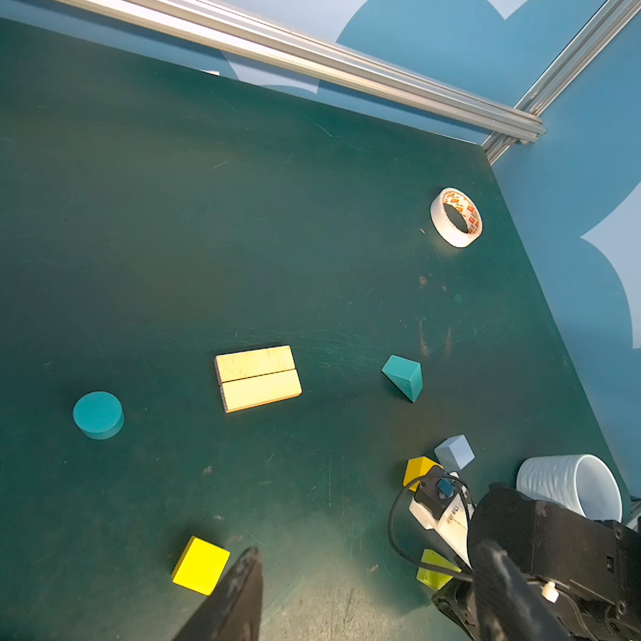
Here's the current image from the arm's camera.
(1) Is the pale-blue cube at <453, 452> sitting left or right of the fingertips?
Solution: Right.
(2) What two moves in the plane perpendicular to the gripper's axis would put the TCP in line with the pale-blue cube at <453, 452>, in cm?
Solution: Right: 10.4 cm, down: 19.9 cm.
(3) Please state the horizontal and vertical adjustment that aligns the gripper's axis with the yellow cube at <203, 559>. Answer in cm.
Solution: Left: 12.4 cm, down: 16.5 cm.
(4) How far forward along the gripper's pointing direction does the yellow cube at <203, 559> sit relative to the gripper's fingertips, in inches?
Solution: 4.8 in.
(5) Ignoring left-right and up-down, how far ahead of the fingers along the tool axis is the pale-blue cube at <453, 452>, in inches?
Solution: 10.7 in.
